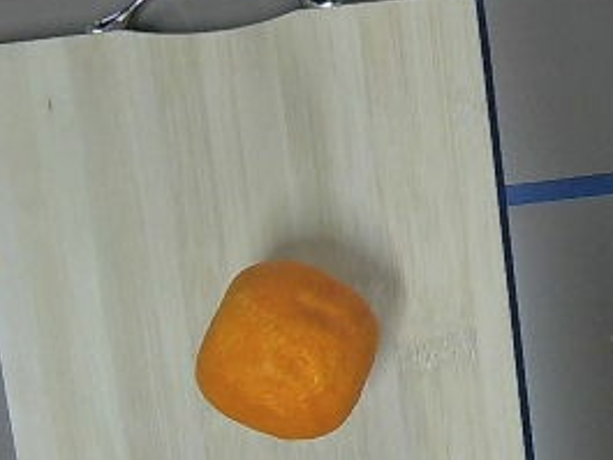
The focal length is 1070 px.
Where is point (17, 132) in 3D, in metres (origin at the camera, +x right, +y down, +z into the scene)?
(-0.132, -0.045, 0.525)

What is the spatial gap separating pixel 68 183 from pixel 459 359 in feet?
0.658

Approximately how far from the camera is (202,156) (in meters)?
0.510

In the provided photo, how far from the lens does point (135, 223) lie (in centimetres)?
52.0

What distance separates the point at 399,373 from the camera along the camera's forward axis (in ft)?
1.667

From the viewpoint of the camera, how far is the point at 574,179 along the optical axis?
485mm

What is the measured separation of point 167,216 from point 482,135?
0.499 feet

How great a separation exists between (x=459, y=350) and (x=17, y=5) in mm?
259

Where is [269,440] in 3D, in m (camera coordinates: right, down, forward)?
(-0.017, 0.101, 0.523)

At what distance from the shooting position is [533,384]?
0.502 meters

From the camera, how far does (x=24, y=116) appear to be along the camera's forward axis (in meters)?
0.523

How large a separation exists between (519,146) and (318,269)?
0.362ft

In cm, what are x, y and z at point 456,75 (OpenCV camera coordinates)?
(6.8, -7.1, 48.4)

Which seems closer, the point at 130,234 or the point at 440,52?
the point at 440,52

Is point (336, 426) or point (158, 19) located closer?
point (336, 426)

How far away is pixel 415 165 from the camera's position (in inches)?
19.42

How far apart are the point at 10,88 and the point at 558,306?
0.274 metres

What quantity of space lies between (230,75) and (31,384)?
179mm

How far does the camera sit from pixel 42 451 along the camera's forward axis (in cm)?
54.4

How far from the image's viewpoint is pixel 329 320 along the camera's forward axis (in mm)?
463
